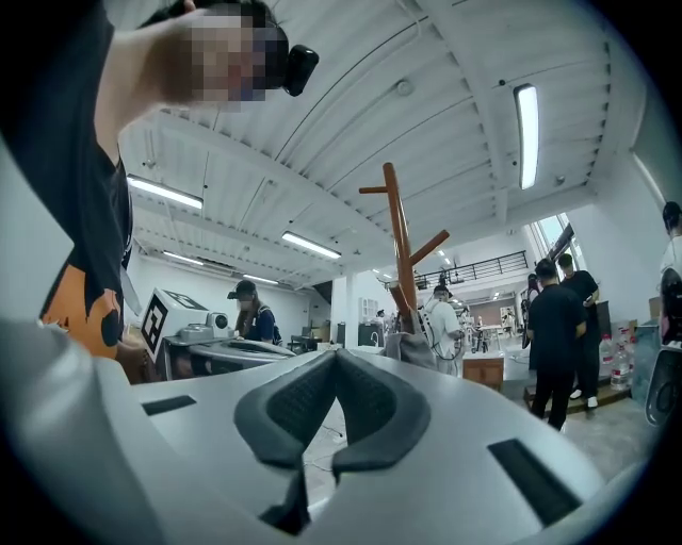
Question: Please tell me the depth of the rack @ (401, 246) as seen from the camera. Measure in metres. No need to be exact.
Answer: ~0.3 meters

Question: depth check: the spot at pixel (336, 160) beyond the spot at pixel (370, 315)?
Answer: no

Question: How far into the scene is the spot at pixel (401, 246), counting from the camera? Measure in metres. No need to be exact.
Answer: ~0.3 meters

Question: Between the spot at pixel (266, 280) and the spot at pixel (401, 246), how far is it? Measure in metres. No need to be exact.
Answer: ~5.3 meters

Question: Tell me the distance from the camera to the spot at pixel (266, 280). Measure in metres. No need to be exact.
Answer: ~4.9 meters

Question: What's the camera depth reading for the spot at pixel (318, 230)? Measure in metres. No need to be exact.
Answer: ~3.0 meters

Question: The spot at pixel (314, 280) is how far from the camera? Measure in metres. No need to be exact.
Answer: ~4.8 meters

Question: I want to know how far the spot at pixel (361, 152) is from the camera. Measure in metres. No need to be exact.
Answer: ~1.5 meters

